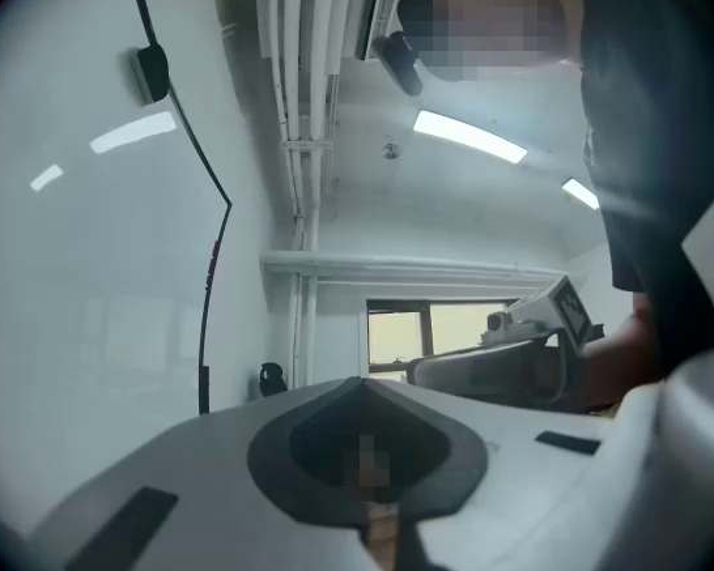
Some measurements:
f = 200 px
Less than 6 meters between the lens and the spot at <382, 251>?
yes
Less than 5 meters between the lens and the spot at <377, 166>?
yes
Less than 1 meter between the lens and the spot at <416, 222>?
no
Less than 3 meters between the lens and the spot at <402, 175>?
yes
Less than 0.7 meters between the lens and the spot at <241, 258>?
no
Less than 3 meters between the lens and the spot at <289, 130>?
yes
